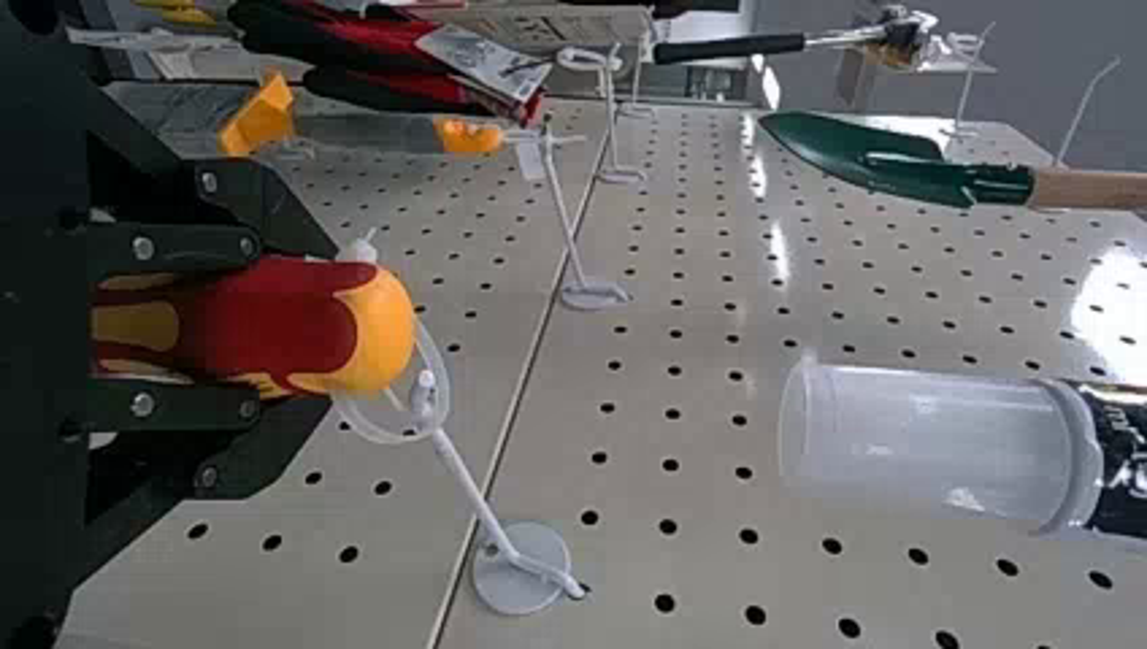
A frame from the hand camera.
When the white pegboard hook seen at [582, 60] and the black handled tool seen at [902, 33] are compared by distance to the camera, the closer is the white pegboard hook.
